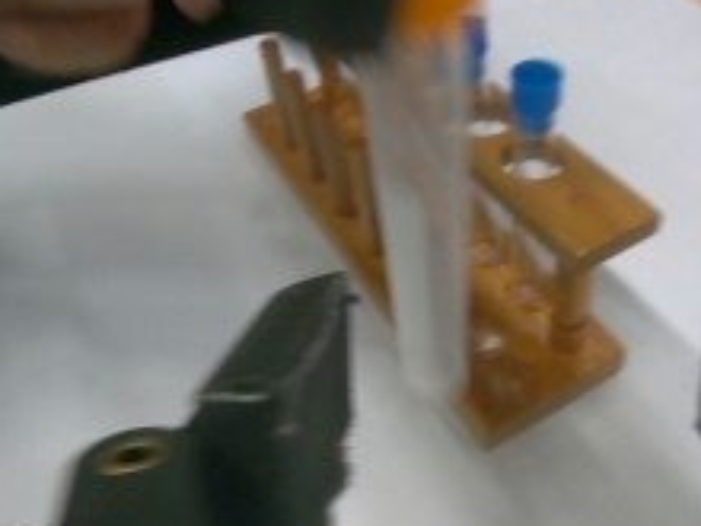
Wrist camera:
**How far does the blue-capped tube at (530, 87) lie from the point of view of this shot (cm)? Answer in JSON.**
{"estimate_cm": 20.2}

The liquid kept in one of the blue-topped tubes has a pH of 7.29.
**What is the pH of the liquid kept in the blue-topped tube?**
The liquid has a pH of 7.29.

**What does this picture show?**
A blurry clear tube with an orange top is in front of a wooden rack on a white surface, with dark gripper parts at the edges.

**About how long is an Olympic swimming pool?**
An Olympic swimming pool is 50 metres long.

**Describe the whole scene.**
A wooden rack holding tubes with blue tops stands on a white surface. In front of it is a blurred clear tube with an orange top, and dark gripper parts are visible at the top and lower left.

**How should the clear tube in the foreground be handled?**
Gently, keeping it upright.

